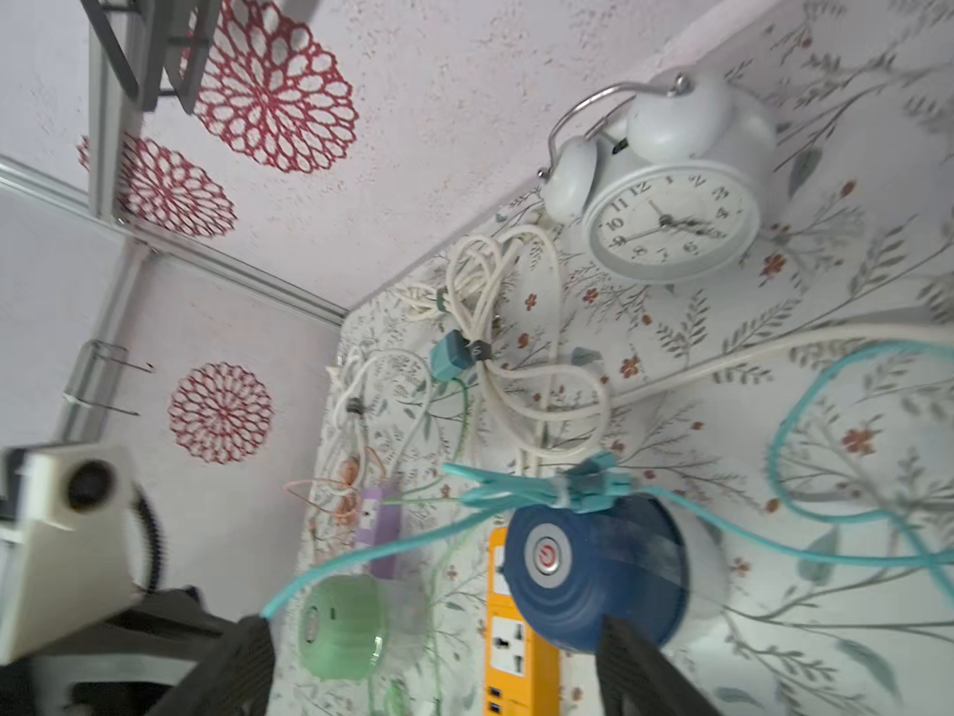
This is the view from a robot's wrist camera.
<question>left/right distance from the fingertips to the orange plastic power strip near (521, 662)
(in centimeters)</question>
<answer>I'd say 6.3 cm right.</answer>
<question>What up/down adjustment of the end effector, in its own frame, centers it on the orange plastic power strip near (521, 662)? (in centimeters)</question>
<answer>It's 22.5 cm down.</answer>
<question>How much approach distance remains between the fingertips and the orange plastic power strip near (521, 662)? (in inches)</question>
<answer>That'd be 5.9 in.</answer>
